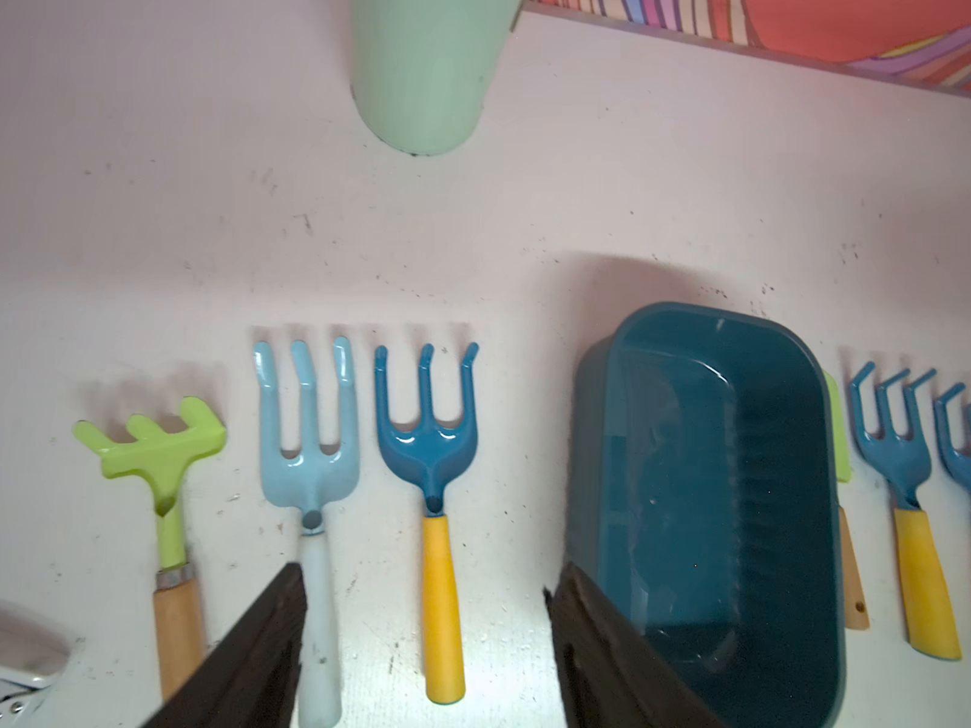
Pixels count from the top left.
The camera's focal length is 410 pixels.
Of the dark teal storage box at column 703, row 498 and the light blue fork at column 306, row 481, the one closer to the gripper's fingertips is the light blue fork.
